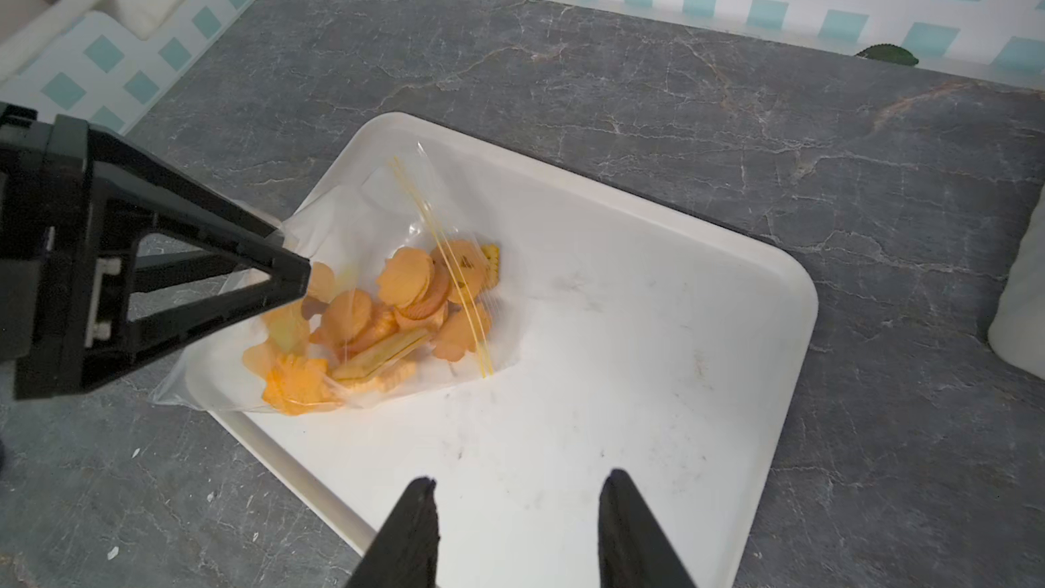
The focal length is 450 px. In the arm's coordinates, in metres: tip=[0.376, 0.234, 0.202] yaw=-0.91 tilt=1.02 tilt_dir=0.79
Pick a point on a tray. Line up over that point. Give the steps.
Tray: pixel (663, 312)
Where the gripper would land: (579, 537)
Offset right in the image ≈ 0.064 m
Offset up in the image ≈ 0.120 m
Image right, in the arm's axes = (cos(yaw), sin(yaw)) = (cos(-0.91), sin(-0.91)) = (0.614, -0.790)
Image up, in the arm's axes = (-sin(yaw), cos(yaw)) = (0.790, 0.614)
Move = offset right × image right + offset up × image up = 0.064 × (0.614, -0.790) + 0.120 × (0.790, 0.614) = (0.134, 0.023) m
Target = tip + move = (0.376, 0.234) + (0.134, 0.023) = (0.510, 0.257) m
Distance to move = √(0.134² + 0.023²) = 0.136 m
Lined up to begin with (within 0.02 m)? 0.136 ≥ 0.02, so no
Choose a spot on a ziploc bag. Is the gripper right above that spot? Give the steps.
Ziploc bag: pixel (390, 329)
Where the gripper would land: (579, 537)
Offset right in the image ≈ -0.116 m
Offset up in the image ≈ 0.110 m
Image right, in the arm's axes = (cos(yaw), sin(yaw)) = (cos(-0.91), sin(-0.91)) = (0.614, -0.790)
Image up, in the arm's axes = (-sin(yaw), cos(yaw)) = (0.790, 0.614)
Move = offset right × image right + offset up × image up = -0.116 × (0.614, -0.790) + 0.110 × (0.790, 0.614) = (0.016, 0.159) m
Target = tip + move = (0.376, 0.234) + (0.016, 0.159) = (0.392, 0.393) m
Distance to move = √(0.016² + 0.159²) = 0.160 m
Lined up (within 0.02 m)? 0.160 ≥ 0.02, so no
